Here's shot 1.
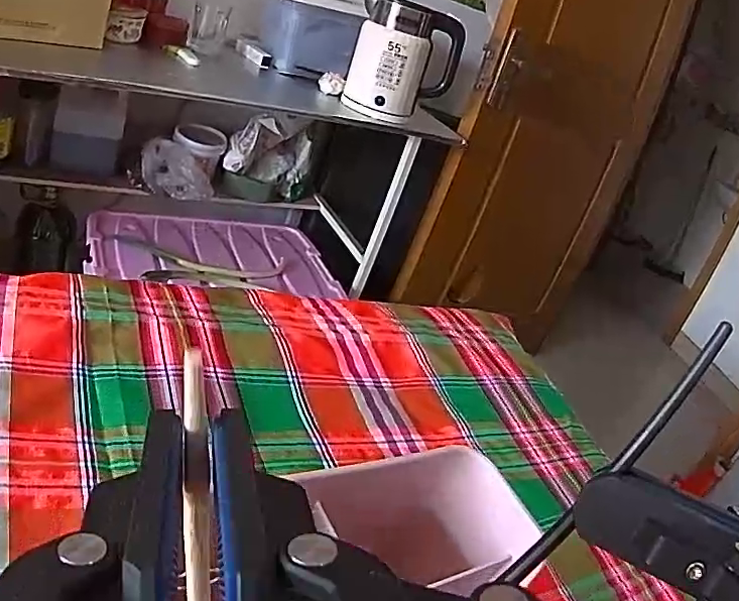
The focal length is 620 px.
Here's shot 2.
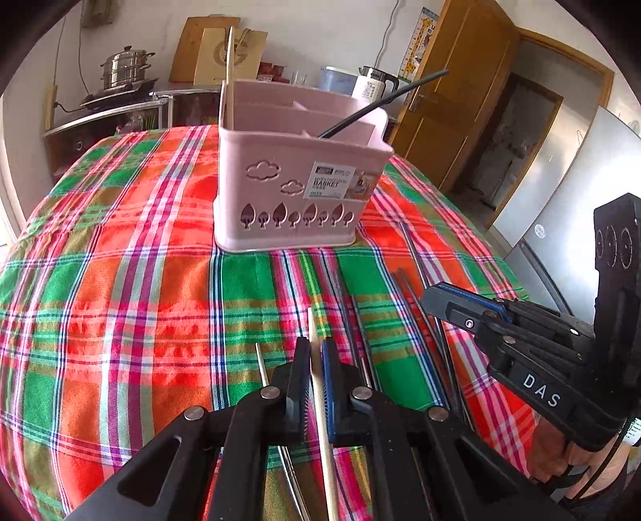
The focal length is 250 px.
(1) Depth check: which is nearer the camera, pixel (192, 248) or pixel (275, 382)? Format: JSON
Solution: {"answer": "pixel (275, 382)"}
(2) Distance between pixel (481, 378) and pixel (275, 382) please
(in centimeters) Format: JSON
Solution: {"answer_cm": 21.0}
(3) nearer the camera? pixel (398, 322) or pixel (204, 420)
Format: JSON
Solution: {"answer": "pixel (204, 420)"}
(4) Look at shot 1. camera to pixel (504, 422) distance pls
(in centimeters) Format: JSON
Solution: {"answer_cm": 52.5}
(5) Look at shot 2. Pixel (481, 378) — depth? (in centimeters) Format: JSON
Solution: {"answer_cm": 18.7}
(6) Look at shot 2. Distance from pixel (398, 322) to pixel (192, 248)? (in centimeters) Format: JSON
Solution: {"answer_cm": 19.2}
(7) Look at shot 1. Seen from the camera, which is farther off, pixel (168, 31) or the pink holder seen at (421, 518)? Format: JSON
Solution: {"answer": "pixel (168, 31)"}
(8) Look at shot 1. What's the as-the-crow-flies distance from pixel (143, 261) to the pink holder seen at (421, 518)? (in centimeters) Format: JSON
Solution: {"answer_cm": 105.9}
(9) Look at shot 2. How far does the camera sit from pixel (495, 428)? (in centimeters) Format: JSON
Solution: {"answer_cm": 15.4}
